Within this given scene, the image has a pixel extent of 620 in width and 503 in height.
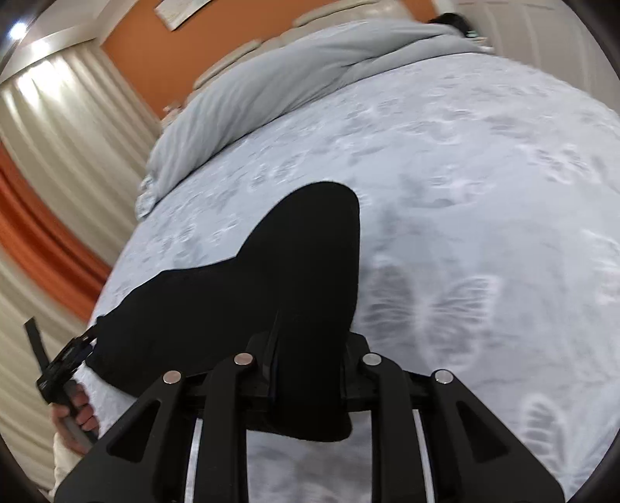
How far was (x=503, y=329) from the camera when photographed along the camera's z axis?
11.6cm

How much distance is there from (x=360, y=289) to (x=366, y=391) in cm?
13.5

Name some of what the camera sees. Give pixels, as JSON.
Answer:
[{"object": "pants", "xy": [271, 286]}]

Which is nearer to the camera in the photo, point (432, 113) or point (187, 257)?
point (432, 113)

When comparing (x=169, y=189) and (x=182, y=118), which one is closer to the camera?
(x=182, y=118)

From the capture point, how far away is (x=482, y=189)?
0.626 ft

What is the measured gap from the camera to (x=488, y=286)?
0.460ft

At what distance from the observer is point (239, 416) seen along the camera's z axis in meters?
0.054

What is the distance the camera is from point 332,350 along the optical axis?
3.49 inches

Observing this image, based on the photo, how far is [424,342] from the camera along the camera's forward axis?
14.5 centimetres

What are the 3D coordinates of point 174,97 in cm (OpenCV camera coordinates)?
(-123.1, -143.0, 160.8)

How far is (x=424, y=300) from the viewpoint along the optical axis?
0.537 feet

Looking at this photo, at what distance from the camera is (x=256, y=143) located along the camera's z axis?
0.662 m

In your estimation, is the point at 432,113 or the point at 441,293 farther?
the point at 432,113

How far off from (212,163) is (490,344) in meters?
0.918

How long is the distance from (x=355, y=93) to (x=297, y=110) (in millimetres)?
222

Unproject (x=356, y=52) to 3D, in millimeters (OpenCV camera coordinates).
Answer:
(175, -727, 628)

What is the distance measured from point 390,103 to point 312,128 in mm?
192
